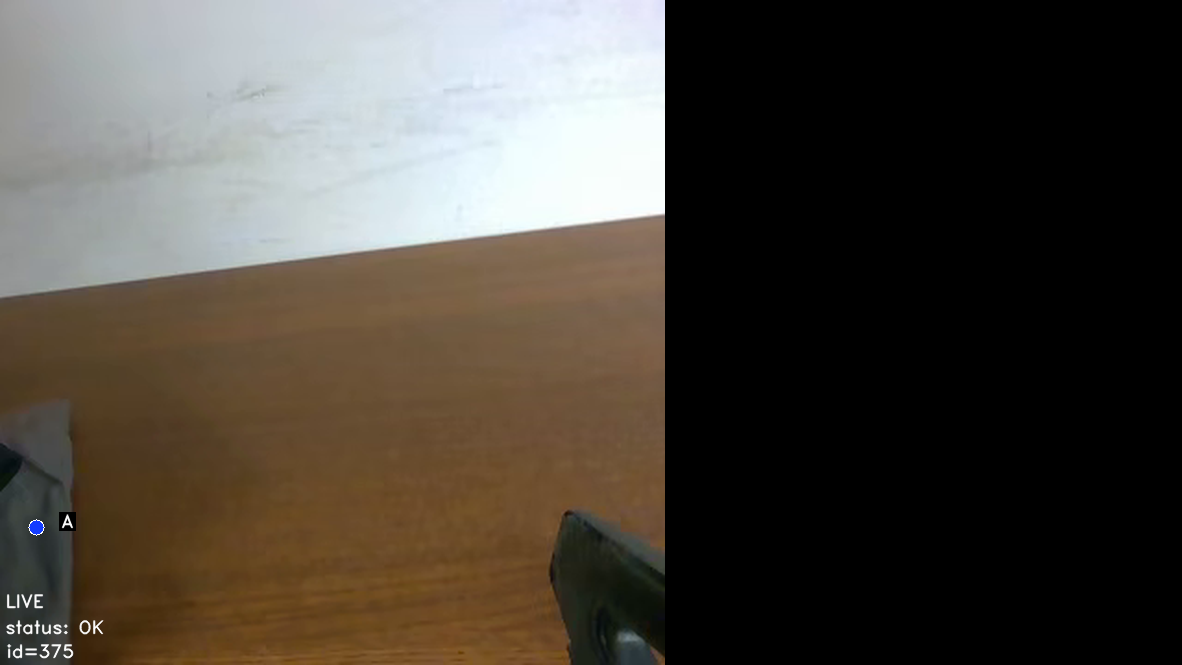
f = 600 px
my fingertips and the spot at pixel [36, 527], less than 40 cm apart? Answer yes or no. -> Yes.
